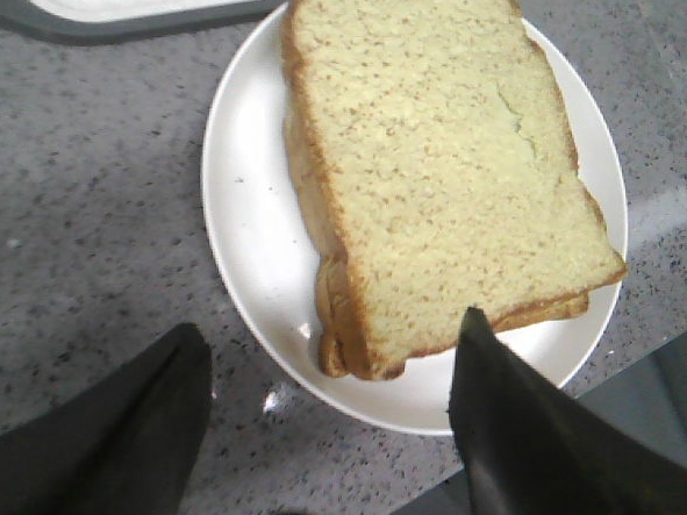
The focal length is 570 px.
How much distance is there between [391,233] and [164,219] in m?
0.08

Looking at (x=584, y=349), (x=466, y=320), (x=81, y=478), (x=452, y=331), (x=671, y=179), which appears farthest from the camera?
(x=671, y=179)

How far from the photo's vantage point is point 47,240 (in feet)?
0.63

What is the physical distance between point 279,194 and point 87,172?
0.220ft

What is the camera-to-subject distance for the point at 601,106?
0.28 meters

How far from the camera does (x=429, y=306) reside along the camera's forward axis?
186 millimetres

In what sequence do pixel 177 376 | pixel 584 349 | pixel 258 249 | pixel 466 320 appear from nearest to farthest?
pixel 177 376 < pixel 466 320 < pixel 258 249 < pixel 584 349

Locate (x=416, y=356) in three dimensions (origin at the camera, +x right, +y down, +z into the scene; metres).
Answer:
(0.023, 0.031, 0.182)

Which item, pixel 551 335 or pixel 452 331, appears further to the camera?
pixel 551 335

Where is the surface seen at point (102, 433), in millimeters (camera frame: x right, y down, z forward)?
(-31, 23, 75)

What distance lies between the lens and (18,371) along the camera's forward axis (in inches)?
7.20

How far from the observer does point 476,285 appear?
0.636ft

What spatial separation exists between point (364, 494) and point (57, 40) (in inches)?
7.78

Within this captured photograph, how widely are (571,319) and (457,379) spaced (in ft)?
0.48

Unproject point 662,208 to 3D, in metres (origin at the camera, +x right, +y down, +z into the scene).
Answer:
(0.160, -0.025, 0.288)

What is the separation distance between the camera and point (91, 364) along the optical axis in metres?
0.19

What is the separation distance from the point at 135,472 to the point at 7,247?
5.35 inches

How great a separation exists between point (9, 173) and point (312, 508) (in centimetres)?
15.5

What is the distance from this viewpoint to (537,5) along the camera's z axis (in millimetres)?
283

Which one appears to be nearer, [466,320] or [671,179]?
[466,320]

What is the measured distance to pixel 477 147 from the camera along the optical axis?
0.20m

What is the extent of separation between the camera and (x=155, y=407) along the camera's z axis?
0.288 feet
